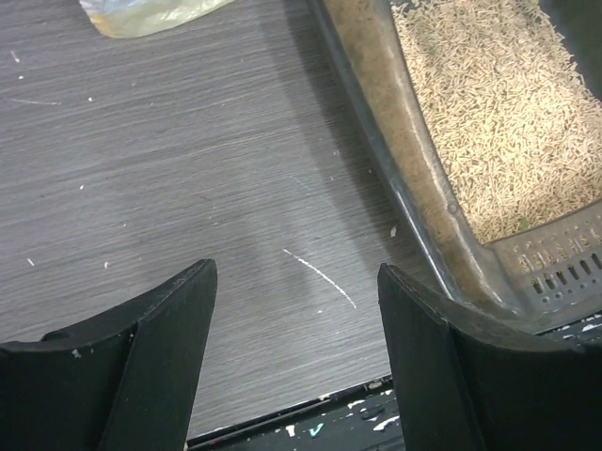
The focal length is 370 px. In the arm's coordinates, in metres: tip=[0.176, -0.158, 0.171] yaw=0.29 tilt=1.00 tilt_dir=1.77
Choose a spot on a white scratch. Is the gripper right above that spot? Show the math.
White scratch: pixel (285, 251)
Where the gripper would land: (271, 269)
Gap right in the picture ≈ 0.012 m
Gap up in the picture ≈ 0.014 m
Picture right, in the arm's axes = (cos(yaw), sin(yaw)) = (cos(0.29), sin(0.29)) = (0.958, 0.286)
Picture up, in the arm's axes = (-sin(yaw), cos(yaw)) = (-0.286, 0.958)
Move = gap right * picture right + gap up * picture up = 0.012 * (0.958, 0.286) + 0.014 * (-0.286, 0.958) = (0.007, 0.017) m
Target = tip + move = (0.176, -0.158) + (0.007, 0.017) = (0.183, -0.141) m
Length of the move = sqrt(0.007^2 + 0.017^2) = 0.018 m
Lined up (within 0.02 m)? 0.018 < 0.02, so yes
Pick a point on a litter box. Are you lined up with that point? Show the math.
Litter box: pixel (533, 279)
Where the gripper would land: (271, 269)
Gap right in the picture ≈ 0.175 m
Gap up in the picture ≈ -0.006 m
Picture right, in the arm's axes = (cos(yaw), sin(yaw)) = (cos(0.29), sin(0.29)) = (0.958, 0.286)
Picture up, in the arm's axes = (-sin(yaw), cos(yaw)) = (-0.286, 0.958)
Move = gap right * picture right + gap up * picture up = 0.175 * (0.958, 0.286) + (-0.006) * (-0.286, 0.958) = (0.169, 0.044) m
Target = tip + move = (0.176, -0.158) + (0.169, 0.044) = (0.345, -0.114) m
Length of the move = sqrt(0.169^2 + 0.044^2) = 0.175 m
Lined up (within 0.02 m)? 0.175 >= 0.02, so no
